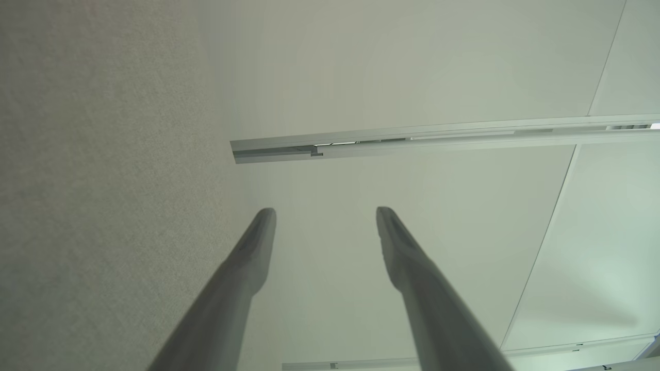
(1) What distance is the point at (x=597, y=283) from the camera at?
(A) 1690 mm
(B) 936 mm
(C) 3053 mm
Solution: B
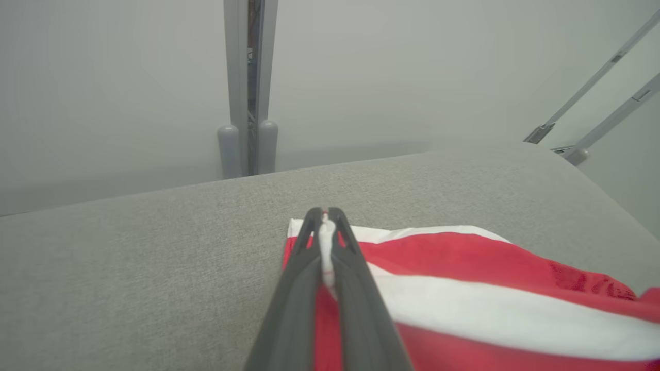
(2) What distance is the point at (x=106, y=218) from the camera at?
(A) 187 mm
(B) 323 mm
(C) 62 mm
(D) 108 mm
Solution: A
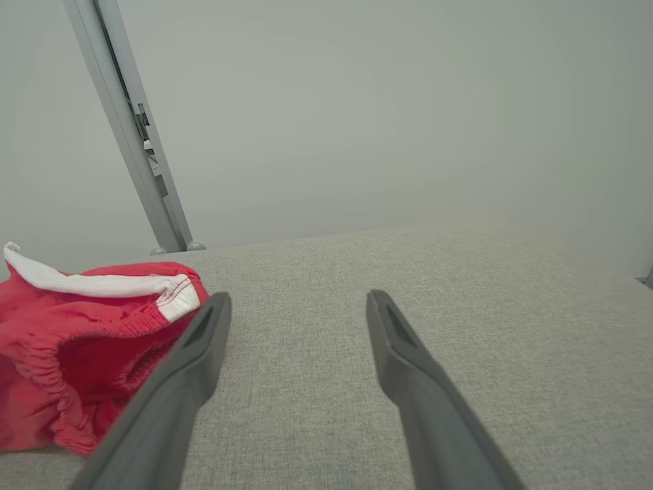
(3) What distance is the point at (x=545, y=127) from the camera at?
(A) 583 mm
(B) 410 mm
(C) 288 mm
Solution: A
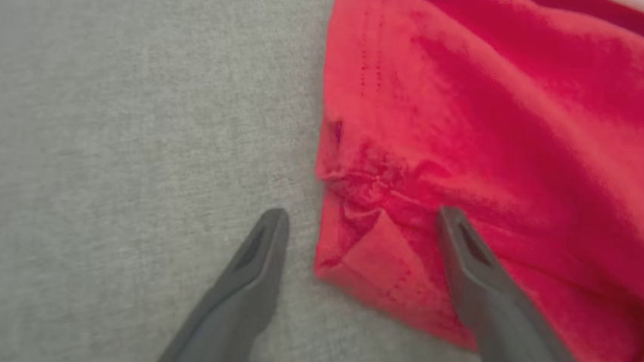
(4) What distance is the point at (x=578, y=86) from the camera at?
(A) 41 mm
(B) 122 mm
(C) 71 mm
(D) 210 mm
Solution: B
